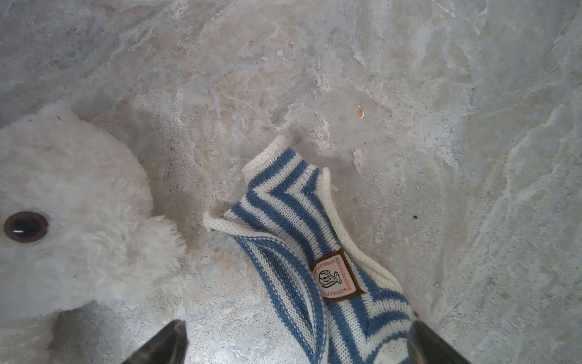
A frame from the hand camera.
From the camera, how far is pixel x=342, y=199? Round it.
0.20 m.
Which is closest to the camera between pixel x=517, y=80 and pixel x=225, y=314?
Pixel x=225, y=314 is nearer.
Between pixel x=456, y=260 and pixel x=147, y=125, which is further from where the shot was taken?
Pixel x=147, y=125 lies farther out.
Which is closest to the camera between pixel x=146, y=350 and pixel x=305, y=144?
Pixel x=146, y=350 sits closer.
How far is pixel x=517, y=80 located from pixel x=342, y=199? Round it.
0.18 m
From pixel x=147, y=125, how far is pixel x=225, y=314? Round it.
About 0.18 m apart.
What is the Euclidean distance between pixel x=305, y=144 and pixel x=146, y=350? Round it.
~0.17 m
